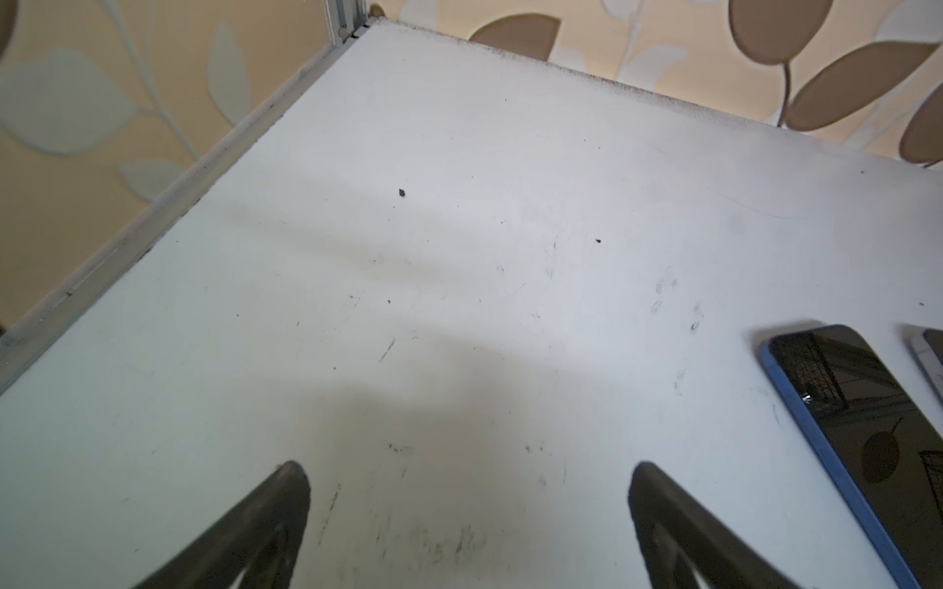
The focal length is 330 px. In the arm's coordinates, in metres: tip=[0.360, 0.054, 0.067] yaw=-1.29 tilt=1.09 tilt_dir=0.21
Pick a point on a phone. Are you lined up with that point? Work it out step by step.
Phone: pixel (836, 412)
Spot straight below the gripper: (449, 504)
Offset right in the image ≈ 0.205 m
Offset up in the image ≈ 0.039 m
Image right, in the arm's axes = (cos(yaw), sin(yaw)) = (cos(-1.29), sin(-1.29)) = (0.277, -0.961)
Image up, in the arm's axes = (-sin(yaw), cos(yaw)) = (0.961, 0.277)
Move = offset right · image right + offset up · image up = 0.205 · (0.277, -0.961) + 0.039 · (0.961, 0.277) = (0.094, -0.186) m
New position = tip + move = (0.360, 0.054) + (0.094, -0.186) = (0.454, -0.132) m
Length of the move = √(0.094² + (-0.186)²) = 0.208 m
Lined up (within 0.02 m)? 0.208 ≥ 0.02, so no
